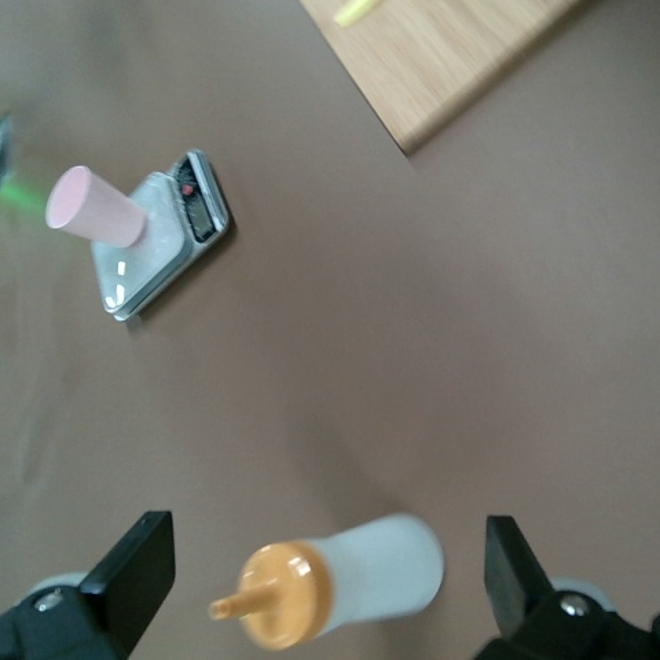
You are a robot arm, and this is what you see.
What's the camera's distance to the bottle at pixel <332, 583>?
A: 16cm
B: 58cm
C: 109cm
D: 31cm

D

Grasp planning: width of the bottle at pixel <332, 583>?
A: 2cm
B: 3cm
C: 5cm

C

